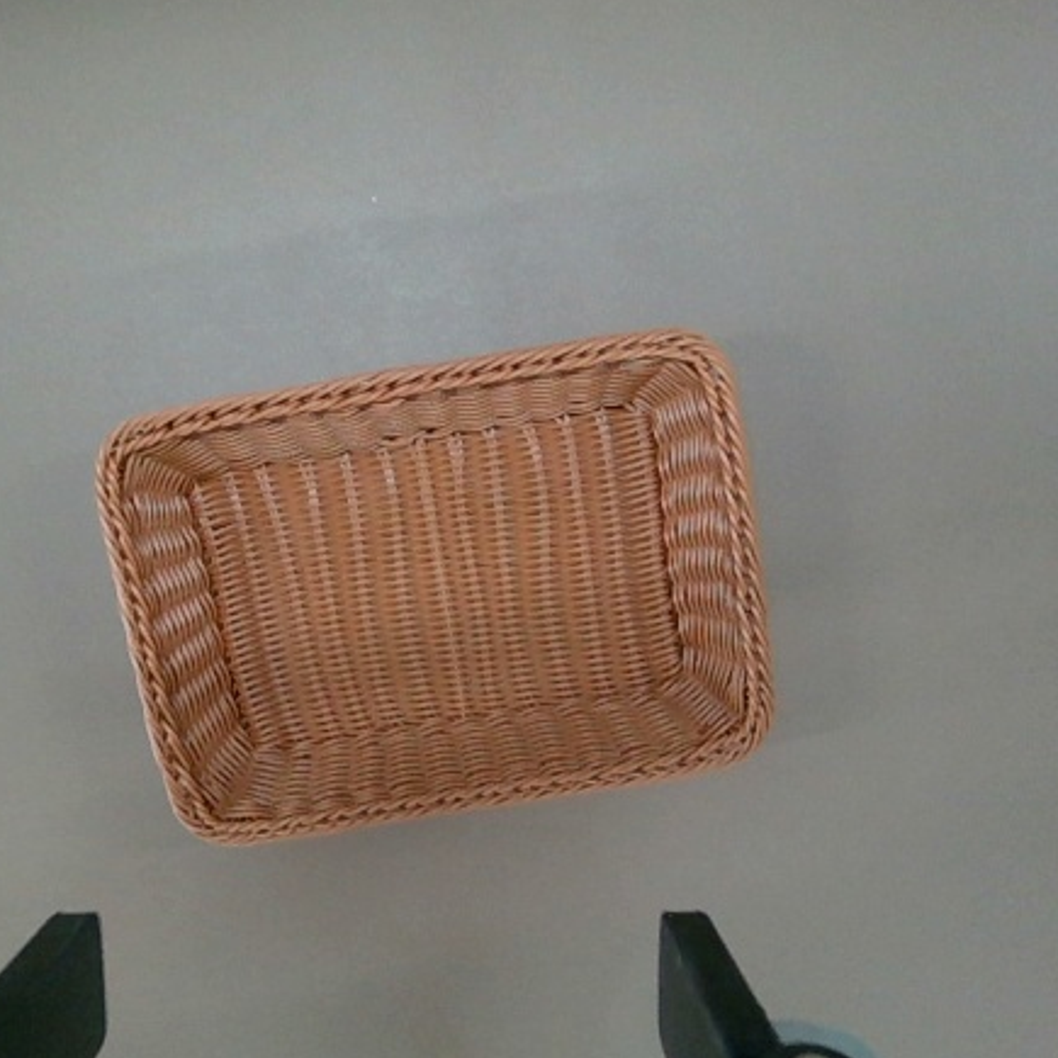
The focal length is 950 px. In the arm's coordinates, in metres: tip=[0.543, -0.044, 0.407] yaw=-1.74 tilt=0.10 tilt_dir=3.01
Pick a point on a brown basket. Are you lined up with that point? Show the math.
Brown basket: pixel (460, 584)
Spot straight below the gripper: (423, 555)
Gap right in the image ≈ 0.022 m
Gap up in the image ≈ -0.018 m
Image right, in the arm's axes = (cos(yaw), sin(yaw)) = (cos(-1.74), sin(-1.74)) = (-0.168, -0.986)
Image up, in the arm's axes = (-sin(yaw), cos(yaw)) = (0.986, -0.168)
Move = gap right × image right + gap up × image up = 0.022 × (-0.168, -0.986) + (-0.018) × (0.986, -0.168) = (-0.021, -0.019) m
Goal = tip + move = (0.543, -0.044) + (-0.021, -0.019) = (0.522, -0.063) m
Length of the move = √((-0.021)² + (-0.019)²) = 0.028 m
Lined up (within 0.02 m)? 0.028 ≥ 0.02, so no
